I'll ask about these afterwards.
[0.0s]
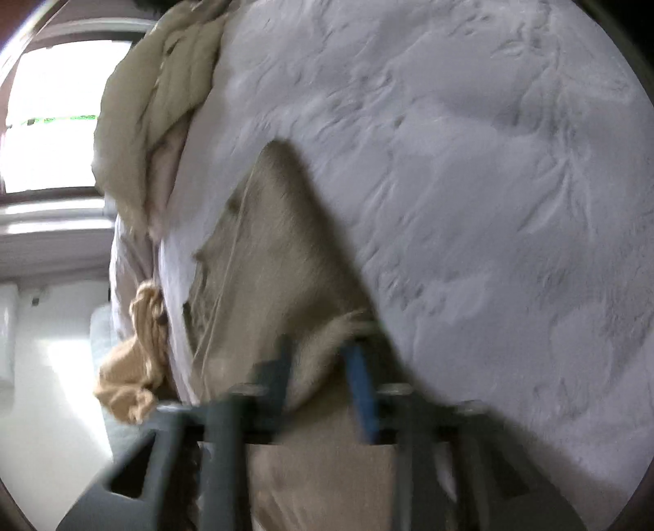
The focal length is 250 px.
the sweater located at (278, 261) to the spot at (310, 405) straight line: 9.0 centimetres
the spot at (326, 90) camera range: 10.7 centimetres
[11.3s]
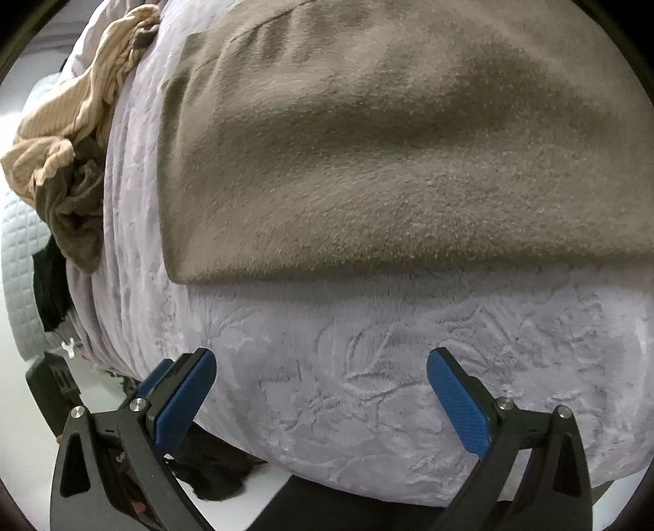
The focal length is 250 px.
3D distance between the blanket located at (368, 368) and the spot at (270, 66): 18.5 centimetres
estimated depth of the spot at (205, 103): 13.6 centimetres
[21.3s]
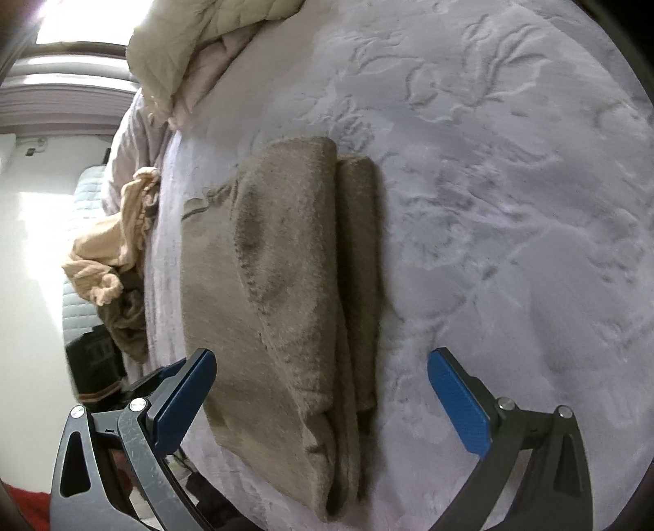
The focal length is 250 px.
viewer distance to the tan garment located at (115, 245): 62.0 centimetres
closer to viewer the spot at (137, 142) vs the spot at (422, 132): The spot at (422, 132)
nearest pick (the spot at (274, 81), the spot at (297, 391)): The spot at (297, 391)
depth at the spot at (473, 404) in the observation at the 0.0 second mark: 7.1 centimetres
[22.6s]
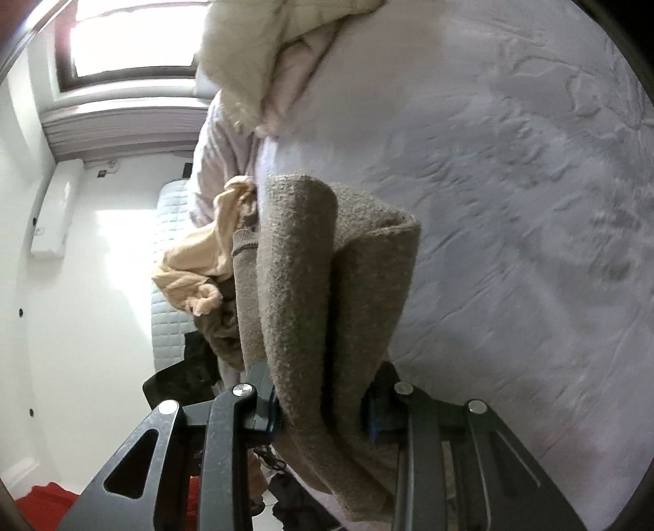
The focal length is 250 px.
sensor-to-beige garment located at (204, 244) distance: 78.6 centimetres
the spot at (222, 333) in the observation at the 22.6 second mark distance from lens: 74.9 centimetres
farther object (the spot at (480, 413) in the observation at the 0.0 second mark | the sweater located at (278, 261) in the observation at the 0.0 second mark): The sweater located at (278, 261) in the observation at the 0.0 second mark
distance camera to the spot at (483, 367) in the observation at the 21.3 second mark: 9.6 centimetres
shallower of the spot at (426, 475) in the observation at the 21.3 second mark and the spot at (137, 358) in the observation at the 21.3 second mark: The spot at (426, 475) in the observation at the 21.3 second mark
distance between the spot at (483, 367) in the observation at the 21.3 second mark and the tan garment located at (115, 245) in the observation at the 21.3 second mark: 93.7 centimetres
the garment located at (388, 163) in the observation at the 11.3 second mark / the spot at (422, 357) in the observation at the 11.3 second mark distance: 9.1 centimetres
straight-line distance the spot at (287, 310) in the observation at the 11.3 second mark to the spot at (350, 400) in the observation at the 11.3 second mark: 6.5 centimetres
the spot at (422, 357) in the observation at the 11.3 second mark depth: 11.2 centimetres
